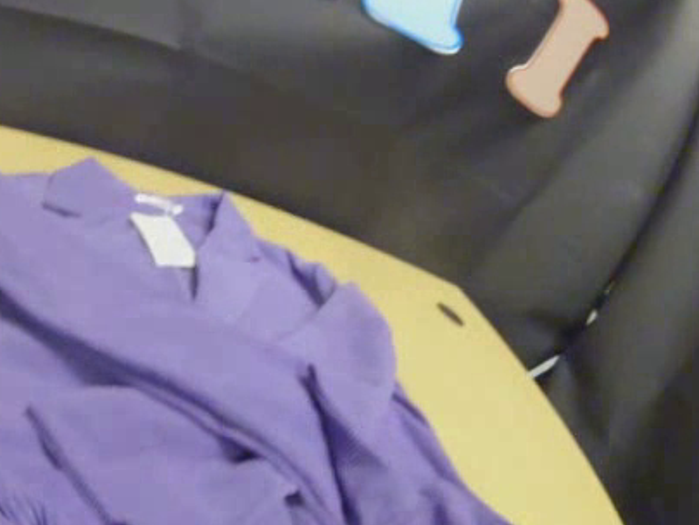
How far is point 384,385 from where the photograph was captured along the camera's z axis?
0.446m

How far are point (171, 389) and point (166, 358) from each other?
0.087ft

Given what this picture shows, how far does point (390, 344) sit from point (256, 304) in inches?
5.33

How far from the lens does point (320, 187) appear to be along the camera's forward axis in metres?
0.898

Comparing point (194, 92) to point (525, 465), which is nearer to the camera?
point (525, 465)

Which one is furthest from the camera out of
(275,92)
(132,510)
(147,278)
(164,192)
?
(275,92)

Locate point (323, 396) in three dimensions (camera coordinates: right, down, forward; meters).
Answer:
(-0.015, 0.100, 0.362)

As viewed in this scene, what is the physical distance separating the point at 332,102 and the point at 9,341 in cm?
66.3

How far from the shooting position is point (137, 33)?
671 millimetres

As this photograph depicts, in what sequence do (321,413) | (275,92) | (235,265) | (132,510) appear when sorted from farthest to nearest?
(275,92) > (235,265) > (321,413) > (132,510)

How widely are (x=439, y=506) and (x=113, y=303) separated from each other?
11.70 inches

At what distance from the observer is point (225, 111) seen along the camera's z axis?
77.5 cm

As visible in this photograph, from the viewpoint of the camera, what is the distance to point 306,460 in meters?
0.313

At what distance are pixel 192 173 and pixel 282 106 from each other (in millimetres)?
182

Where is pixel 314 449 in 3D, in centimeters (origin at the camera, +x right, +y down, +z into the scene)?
(-1.6, 13.0, 32.9)

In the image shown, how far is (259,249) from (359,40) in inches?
16.39

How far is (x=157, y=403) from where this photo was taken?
0.957ft

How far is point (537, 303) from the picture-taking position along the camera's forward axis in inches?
47.61

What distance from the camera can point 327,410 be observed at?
0.356 metres

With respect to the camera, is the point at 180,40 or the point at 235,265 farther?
the point at 180,40

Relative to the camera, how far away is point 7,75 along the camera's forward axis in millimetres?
624

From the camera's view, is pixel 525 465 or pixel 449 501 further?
pixel 525 465

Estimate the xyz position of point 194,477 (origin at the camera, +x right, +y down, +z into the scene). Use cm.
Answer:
(-7.8, 13.1, 26.8)
